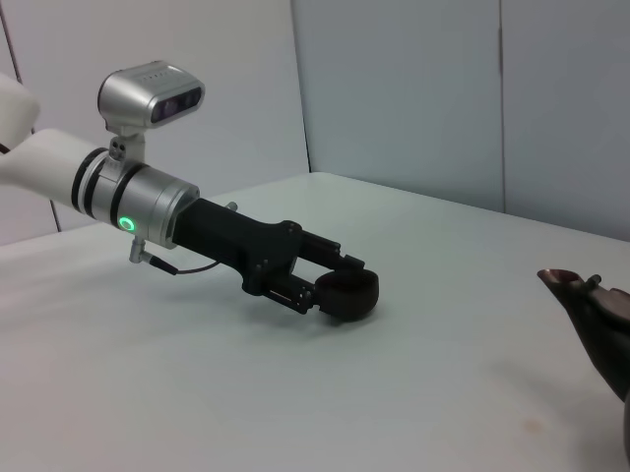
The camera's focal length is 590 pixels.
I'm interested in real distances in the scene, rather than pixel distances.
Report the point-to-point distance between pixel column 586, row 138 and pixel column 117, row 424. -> about 19.3 in
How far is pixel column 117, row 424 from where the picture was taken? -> about 14.4 in
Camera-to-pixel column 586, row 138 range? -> about 23.2 in
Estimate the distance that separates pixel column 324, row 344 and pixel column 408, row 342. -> about 2.4 in
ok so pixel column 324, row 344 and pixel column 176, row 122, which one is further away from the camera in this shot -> pixel column 176, row 122
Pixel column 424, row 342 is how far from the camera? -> about 16.6 in
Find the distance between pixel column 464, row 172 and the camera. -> about 28.8 in
